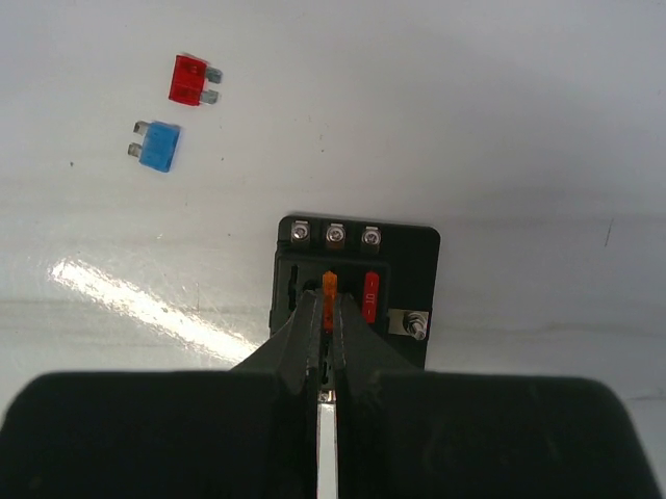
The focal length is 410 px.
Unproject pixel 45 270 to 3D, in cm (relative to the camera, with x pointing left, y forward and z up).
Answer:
(13.4, 18.6, -0.9)

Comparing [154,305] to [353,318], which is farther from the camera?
[154,305]

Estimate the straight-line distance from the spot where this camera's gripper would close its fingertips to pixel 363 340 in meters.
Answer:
0.05

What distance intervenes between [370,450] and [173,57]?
0.594 ft

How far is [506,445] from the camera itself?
0.03 metres

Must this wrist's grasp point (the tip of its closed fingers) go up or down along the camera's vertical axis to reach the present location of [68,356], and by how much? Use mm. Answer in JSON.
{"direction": "down", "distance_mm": 31}

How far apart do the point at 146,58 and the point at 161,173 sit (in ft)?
0.16

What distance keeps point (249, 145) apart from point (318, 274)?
0.06 metres

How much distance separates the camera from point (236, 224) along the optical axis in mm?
182

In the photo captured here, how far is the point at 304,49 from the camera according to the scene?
17.1cm

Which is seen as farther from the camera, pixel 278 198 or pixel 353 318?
pixel 278 198

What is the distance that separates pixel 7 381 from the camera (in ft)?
0.64

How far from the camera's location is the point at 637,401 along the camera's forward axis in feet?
0.64

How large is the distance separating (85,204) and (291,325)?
5.19 inches

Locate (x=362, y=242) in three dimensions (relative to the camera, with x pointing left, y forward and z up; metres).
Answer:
(-0.012, 0.178, 0.004)

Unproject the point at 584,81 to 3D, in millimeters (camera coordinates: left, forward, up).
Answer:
(-106, 173, 73)

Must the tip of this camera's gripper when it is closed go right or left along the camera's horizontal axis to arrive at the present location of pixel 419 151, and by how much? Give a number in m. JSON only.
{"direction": "right", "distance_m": 0.042}

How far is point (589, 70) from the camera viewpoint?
17.2 centimetres

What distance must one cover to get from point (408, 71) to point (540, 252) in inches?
3.91

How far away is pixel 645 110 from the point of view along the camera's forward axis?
175mm

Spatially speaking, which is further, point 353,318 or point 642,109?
point 642,109

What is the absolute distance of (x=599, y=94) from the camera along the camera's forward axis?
0.570 ft

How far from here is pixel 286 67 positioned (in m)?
0.17

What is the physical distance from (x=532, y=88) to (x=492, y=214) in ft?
0.18

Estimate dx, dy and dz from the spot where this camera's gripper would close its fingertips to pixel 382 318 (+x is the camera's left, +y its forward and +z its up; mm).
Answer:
(-25, 23, -10)
